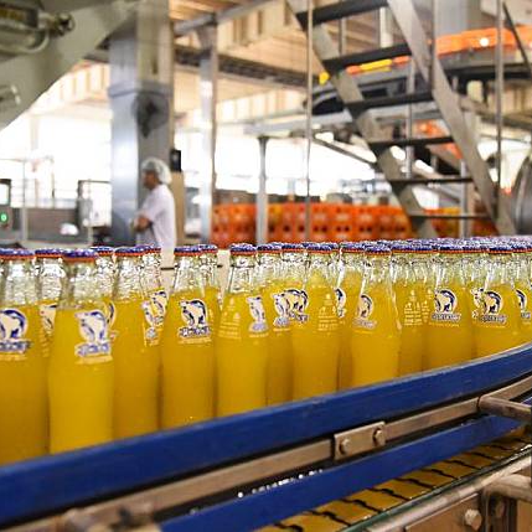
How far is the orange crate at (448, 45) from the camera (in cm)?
568.0
